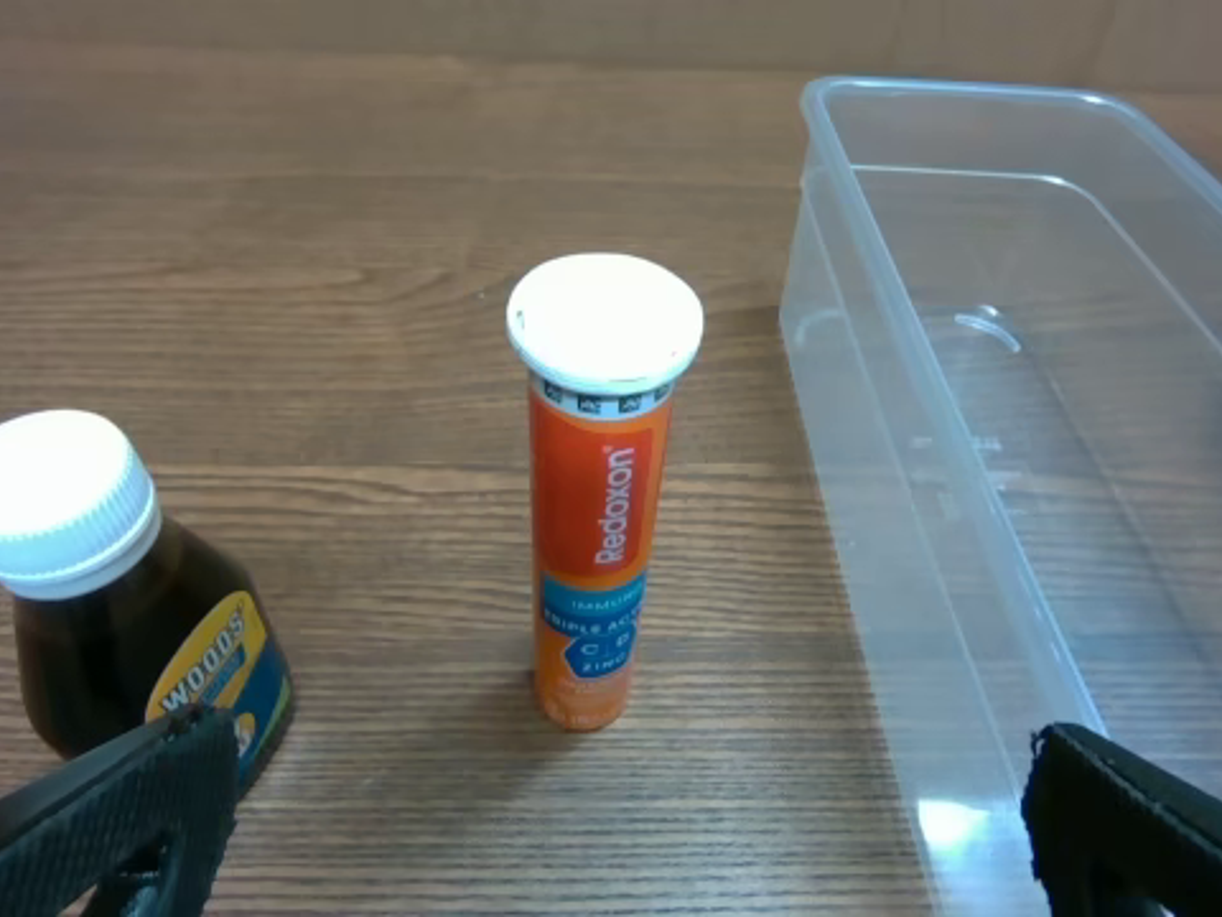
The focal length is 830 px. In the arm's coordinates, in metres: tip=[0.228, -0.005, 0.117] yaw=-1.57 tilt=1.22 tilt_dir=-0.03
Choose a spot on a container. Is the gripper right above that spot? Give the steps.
Container: at (1116, 411)
Going straight down, the gripper lands: below the picture
Error right in the picture ≈ 0.199 m
Error up in the picture ≈ 0.195 m
Picture right, in the arm's axes = (cos(yaw), sin(yaw)) = (cos(-1.57), sin(-1.57)) = (0.001, -1.000)
Picture up, in the arm's axes = (-sin(yaw), cos(yaw)) = (1.000, 0.001)
Move = error right × picture right + error up × picture up = 0.199 × (0.001, -1.000) + 0.195 × (1.000, 0.001) = (0.195, -0.199) m
Goal = tip + move = (0.228, -0.005) + (0.195, -0.199) = (0.423, -0.204) m
Length of the move = √(0.195² + (-0.199)²) = 0.279 m
Lined up (within 0.02 m)? 0.279 ≥ 0.02, so no
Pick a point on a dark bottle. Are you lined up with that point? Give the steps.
Dark bottle: at (143, 625)
Going straight down, the gripper lands: below the picture
Error right in the picture ≈ -0.089 m
Error up in the picture ≈ 0.045 m
Picture right, in the arm's axes = (cos(yaw), sin(yaw)) = (cos(-1.57), sin(-1.57)) = (0.001, -1.000)
Picture up, in the arm's axes = (-sin(yaw), cos(yaw)) = (1.000, 0.001)
Move = error right × picture right + error up × picture up = -0.089 × (0.001, -1.000) + 0.045 × (1.000, 0.001) = (0.045, 0.089) m
Goal = tip + move = (0.228, -0.005) + (0.045, 0.089) = (0.273, 0.084) m
Length of the move = √(0.045² + 0.089²) = 0.100 m
Lined up (within 0.02 m)? 0.100 ≥ 0.02, so no
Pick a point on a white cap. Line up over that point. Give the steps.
White cap: at (47, 495)
Going straight down, the gripper lands: below the picture
Error right in the picture ≈ -0.095 m
Error up in the picture ≈ 0.049 m
Picture right, in the arm's axes = (cos(yaw), sin(yaw)) = (cos(-1.57), sin(-1.57)) = (0.001, -1.000)
Picture up, in the arm's axes = (-sin(yaw), cos(yaw)) = (1.000, 0.001)
Move = error right × picture right + error up × picture up = -0.095 × (0.001, -1.000) + 0.049 × (1.000, 0.001) = (0.049, 0.095) m
Goal = tip + move = (0.228, -0.005) + (0.049, 0.095) = (0.277, 0.090) m
Length of the move = √(0.049² + 0.095²) = 0.107 m
Already lined up (within 0.02 m)? 0.107 ≥ 0.02, so no
